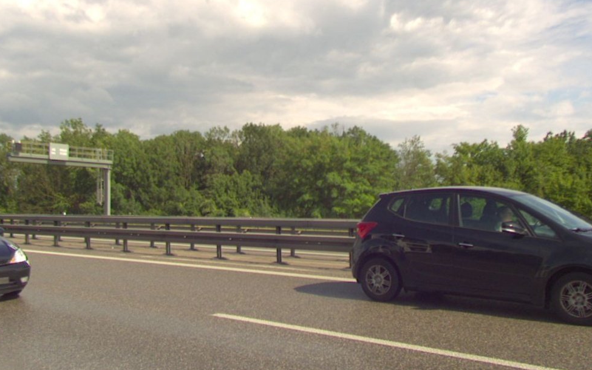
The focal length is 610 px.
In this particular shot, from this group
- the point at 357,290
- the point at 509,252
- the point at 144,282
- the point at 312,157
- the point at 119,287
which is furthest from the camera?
the point at 312,157

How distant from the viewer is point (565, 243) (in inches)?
282

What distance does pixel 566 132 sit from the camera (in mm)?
60025

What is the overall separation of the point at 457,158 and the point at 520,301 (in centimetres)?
5427

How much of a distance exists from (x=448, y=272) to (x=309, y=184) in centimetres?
4334

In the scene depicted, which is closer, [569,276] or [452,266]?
[569,276]

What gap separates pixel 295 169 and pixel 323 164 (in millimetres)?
5641

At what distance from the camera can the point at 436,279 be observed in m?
8.02

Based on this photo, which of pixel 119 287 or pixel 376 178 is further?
pixel 376 178

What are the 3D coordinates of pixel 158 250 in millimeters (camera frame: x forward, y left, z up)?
(19299, 4462, -2051)

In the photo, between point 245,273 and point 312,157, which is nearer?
point 245,273

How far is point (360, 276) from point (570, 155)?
5311 cm

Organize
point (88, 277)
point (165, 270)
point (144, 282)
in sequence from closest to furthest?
point (144, 282), point (88, 277), point (165, 270)

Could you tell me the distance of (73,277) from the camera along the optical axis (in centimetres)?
1181

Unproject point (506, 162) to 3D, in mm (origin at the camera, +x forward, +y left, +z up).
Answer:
(53698, -18238, 1870)

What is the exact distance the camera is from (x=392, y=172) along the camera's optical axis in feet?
176

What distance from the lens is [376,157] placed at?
51.6 meters

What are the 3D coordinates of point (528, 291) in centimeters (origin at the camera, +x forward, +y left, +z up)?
(728, -273, -123)

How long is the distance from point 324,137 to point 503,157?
1675 cm

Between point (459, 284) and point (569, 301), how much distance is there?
4.28 ft

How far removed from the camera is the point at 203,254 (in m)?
17.7

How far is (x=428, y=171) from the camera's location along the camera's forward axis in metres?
54.1

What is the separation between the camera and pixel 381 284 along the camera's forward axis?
28.1 ft
